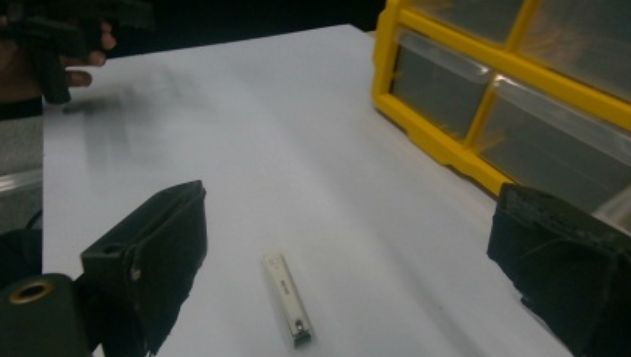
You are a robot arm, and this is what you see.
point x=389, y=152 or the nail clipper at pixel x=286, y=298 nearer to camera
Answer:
The nail clipper at pixel x=286, y=298.
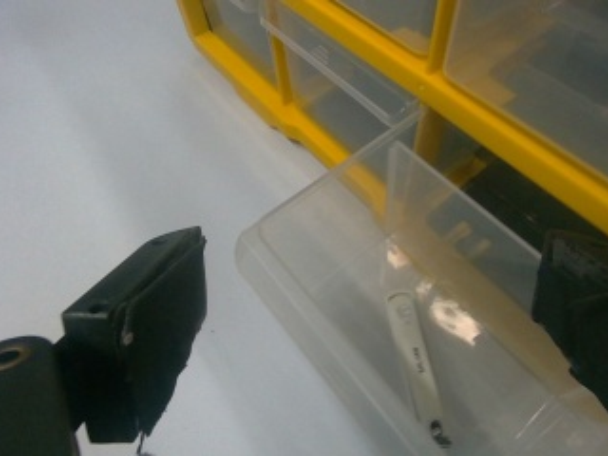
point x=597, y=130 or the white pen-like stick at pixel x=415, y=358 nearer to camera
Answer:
Point x=597, y=130.
